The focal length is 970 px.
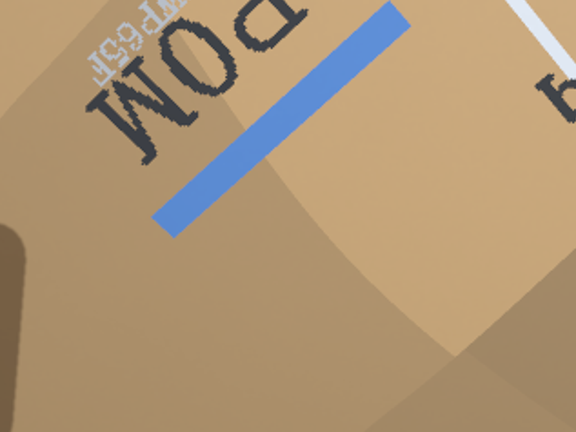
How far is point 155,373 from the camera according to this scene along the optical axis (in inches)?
4.75

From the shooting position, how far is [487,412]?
121mm

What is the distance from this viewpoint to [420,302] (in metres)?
0.12

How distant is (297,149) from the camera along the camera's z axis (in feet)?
0.36

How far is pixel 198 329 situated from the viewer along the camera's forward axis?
11.8cm

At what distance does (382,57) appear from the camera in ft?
0.34

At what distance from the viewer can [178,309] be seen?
117 millimetres
